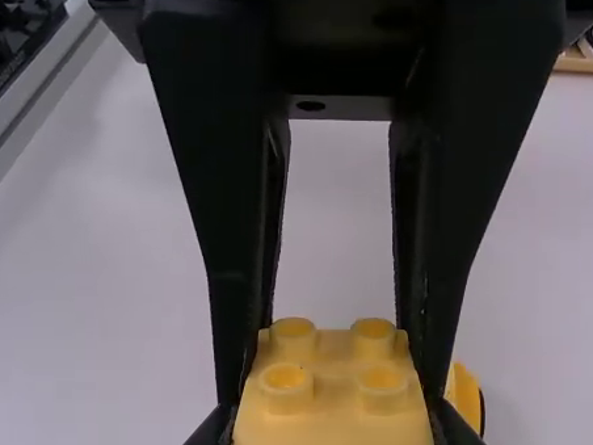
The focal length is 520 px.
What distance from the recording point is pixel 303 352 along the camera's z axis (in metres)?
0.097

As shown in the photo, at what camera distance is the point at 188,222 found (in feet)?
1.086

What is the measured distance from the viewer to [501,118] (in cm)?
8.1

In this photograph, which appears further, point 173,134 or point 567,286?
point 567,286

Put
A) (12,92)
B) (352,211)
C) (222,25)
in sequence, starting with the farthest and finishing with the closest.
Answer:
(12,92)
(352,211)
(222,25)

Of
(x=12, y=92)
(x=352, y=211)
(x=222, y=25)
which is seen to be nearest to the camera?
(x=222, y=25)

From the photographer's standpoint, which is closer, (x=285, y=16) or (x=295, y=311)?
(x=285, y=16)

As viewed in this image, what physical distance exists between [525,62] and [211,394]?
0.221 meters

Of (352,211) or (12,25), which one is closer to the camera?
(352,211)

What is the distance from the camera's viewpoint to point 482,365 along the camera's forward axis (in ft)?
0.828

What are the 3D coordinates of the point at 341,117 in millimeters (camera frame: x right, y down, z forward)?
(12, -28, 141)

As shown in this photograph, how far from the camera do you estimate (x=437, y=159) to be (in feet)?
0.279

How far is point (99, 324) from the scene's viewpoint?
28.5 centimetres

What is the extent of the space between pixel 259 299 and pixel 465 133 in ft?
0.153

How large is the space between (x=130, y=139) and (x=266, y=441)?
345 mm

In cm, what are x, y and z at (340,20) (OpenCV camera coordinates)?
(0.8, -3.7, 9.5)

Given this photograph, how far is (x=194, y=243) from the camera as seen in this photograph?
0.319m

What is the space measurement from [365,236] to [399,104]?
192 mm

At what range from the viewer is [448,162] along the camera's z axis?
0.277 feet

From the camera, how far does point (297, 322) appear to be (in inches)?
4.09

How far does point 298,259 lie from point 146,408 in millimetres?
115

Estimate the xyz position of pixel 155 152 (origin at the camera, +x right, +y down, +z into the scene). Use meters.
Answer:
(-0.101, -0.050, 0.378)

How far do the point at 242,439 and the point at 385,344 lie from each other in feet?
0.107
